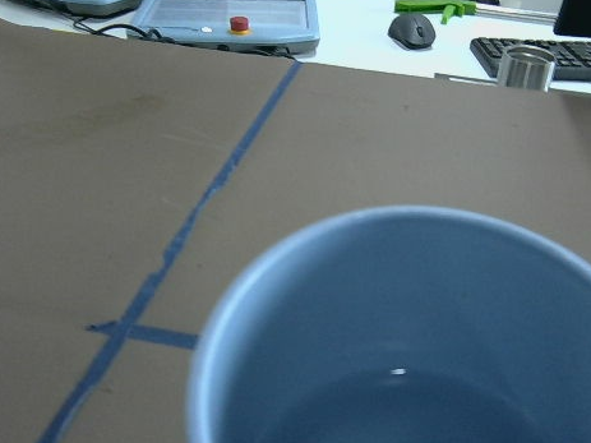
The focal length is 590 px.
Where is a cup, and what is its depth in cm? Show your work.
Location: (526, 67)
Edges: (501, 63), (553, 70)
Size in the image = √((553 − 501)² + (70 − 63)²) = 52 px
Physical size ≈ 5.5 cm
Depth = focal length × physical size / size in the image = 590 × 5.5 / 52 = 62.4 cm
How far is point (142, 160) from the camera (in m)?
0.450
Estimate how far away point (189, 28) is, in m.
0.905
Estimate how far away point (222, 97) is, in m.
0.551
